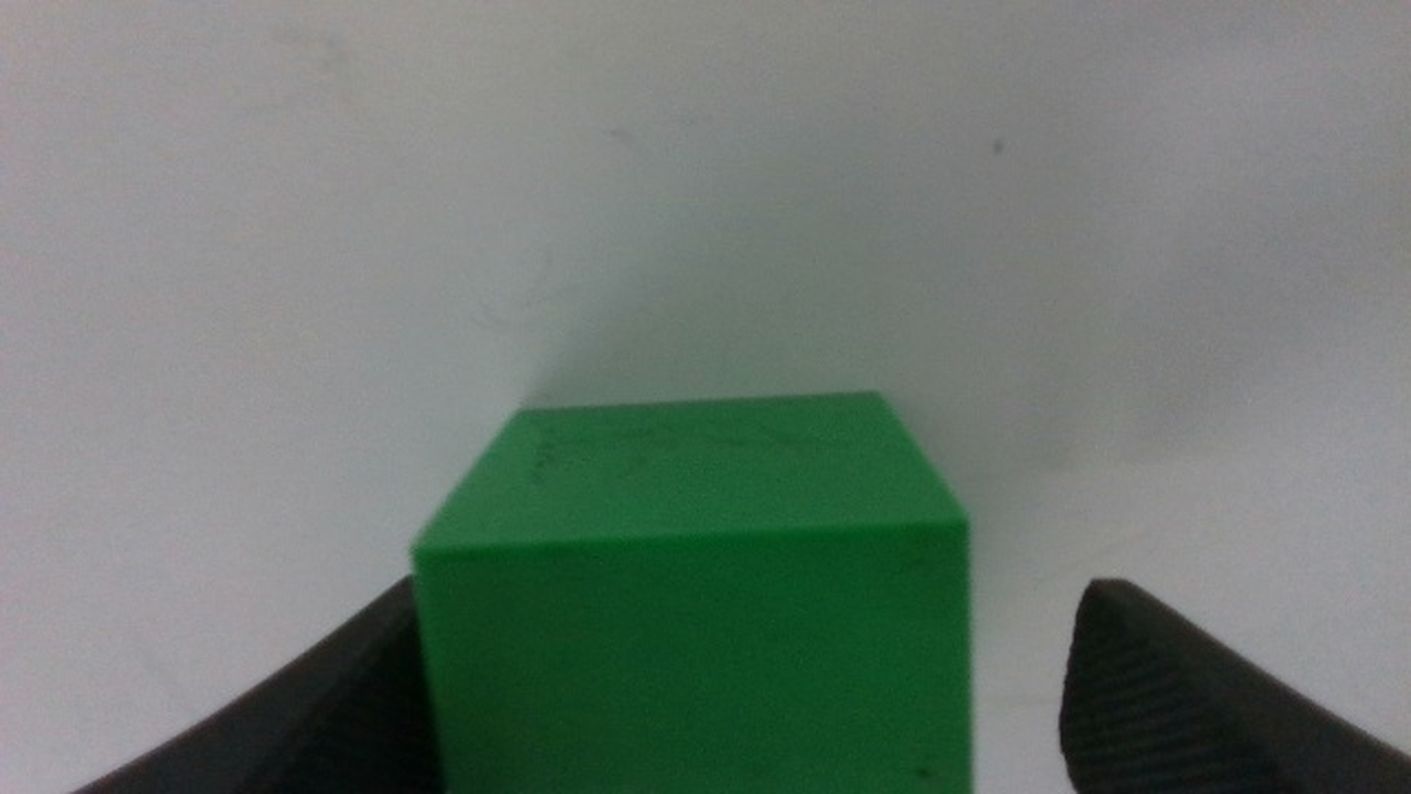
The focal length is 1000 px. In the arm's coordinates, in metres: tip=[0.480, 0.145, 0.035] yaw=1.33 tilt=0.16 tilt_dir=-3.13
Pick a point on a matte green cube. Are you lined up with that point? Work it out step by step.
Matte green cube: pixel (693, 592)
Spot straight below the gripper: (761, 660)
Gap right in the picture ≈ -0.006 m
Gap up in the picture ≈ 0.017 m
Picture right, in the arm's axes = (cos(yaw), sin(yaw)) = (cos(1.33), sin(1.33)) = (0.238, 0.971)
Picture up, in the arm's axes = (-sin(yaw), cos(yaw)) = (-0.971, 0.238)
Move = gap right × picture right + gap up × picture up = -0.006 × (0.238, 0.971) + 0.017 × (-0.971, 0.238) = (-0.018, -0.002) m
Goal = tip + move = (0.480, 0.145) + (-0.018, -0.002) = (0.462, 0.143) m
Length of the move = √((-0.018)² + (-0.002)²) = 0.018 m
Lined up (within 0.02 m)? 0.018 < 0.02, so yes
